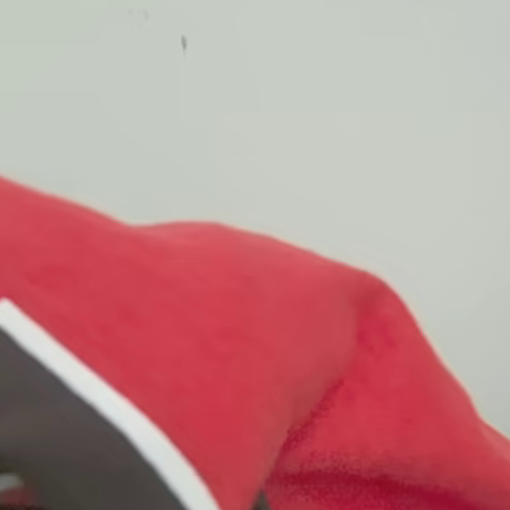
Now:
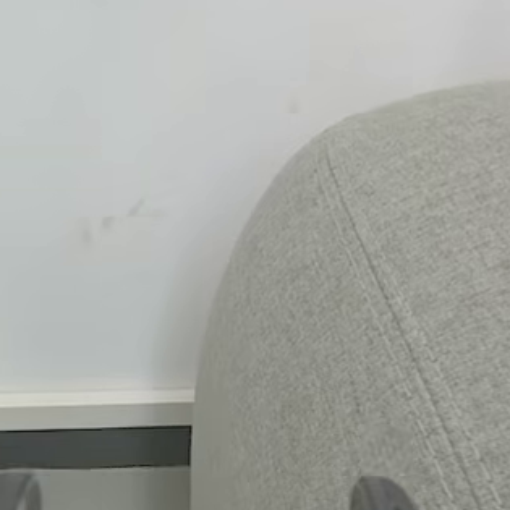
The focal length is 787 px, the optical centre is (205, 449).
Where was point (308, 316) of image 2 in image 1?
out of view
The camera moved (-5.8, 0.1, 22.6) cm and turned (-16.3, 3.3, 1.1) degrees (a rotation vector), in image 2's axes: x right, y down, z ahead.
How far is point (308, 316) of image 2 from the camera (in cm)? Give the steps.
In image 1: out of view, so can't triangulate
Estimated depth ≈ 23.7 cm
